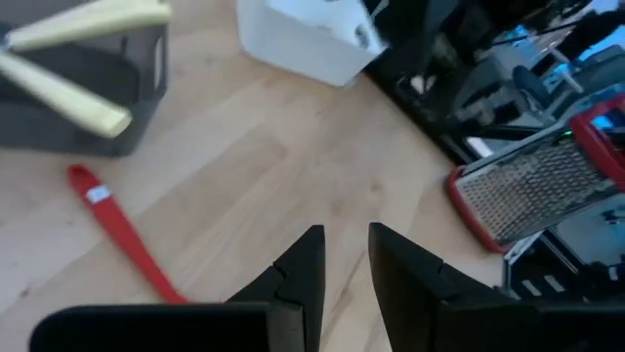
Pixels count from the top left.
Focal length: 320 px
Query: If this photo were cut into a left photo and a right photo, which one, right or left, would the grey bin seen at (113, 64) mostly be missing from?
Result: Right.
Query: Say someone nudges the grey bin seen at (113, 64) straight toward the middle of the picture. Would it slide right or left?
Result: Right.
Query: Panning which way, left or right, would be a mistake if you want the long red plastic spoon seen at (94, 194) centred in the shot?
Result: Right.
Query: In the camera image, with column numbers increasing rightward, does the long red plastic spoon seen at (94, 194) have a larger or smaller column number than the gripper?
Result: Smaller.
